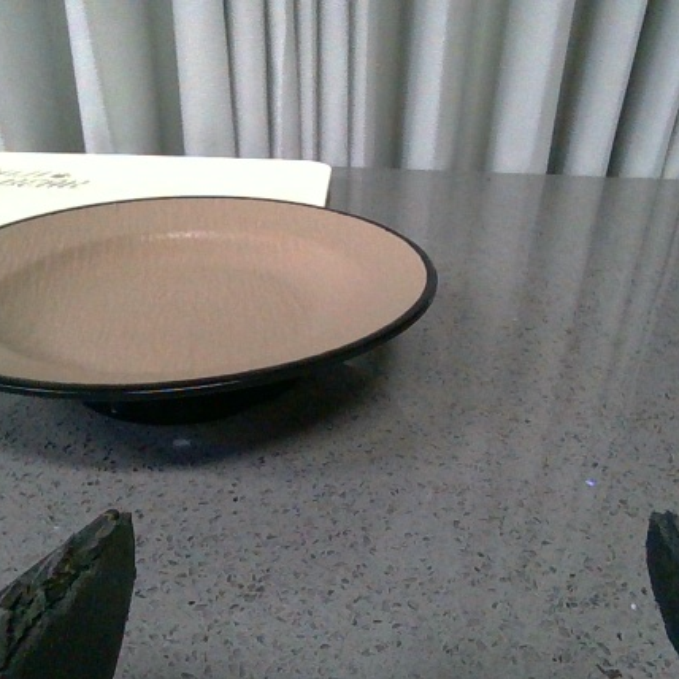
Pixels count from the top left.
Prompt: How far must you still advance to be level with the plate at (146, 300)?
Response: About 0.213m.

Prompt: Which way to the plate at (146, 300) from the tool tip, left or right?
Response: Left, I think.

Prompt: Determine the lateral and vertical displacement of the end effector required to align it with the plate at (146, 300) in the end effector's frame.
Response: Shift 0.096m left and 0.048m down.

